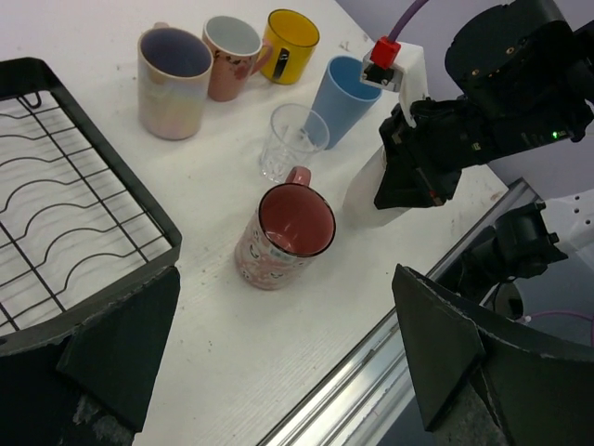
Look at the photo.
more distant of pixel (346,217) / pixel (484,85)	pixel (346,217)
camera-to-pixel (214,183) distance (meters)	0.496
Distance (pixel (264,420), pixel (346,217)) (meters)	0.295
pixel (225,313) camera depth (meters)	0.423
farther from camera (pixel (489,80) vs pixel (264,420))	pixel (264,420)
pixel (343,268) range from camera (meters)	0.509
